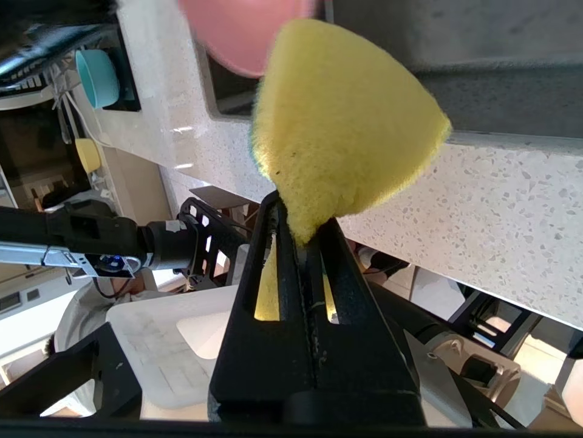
- estimated depth of the point at [155, 326]: 34.3 cm.
- depth reading for the point at [214, 249]: 66.9 cm.
- lens-to-point at [487, 140] distance: 24.4 cm.
- more distant of the point at [529, 277] / the point at [139, 19]: The point at [139, 19].
- the point at [59, 178] depth estimate: 141.8 cm.
- the point at [3, 331] depth: 317.9 cm.
- measured distance the point at [3, 331] to the point at [214, 249]: 357.6 cm.
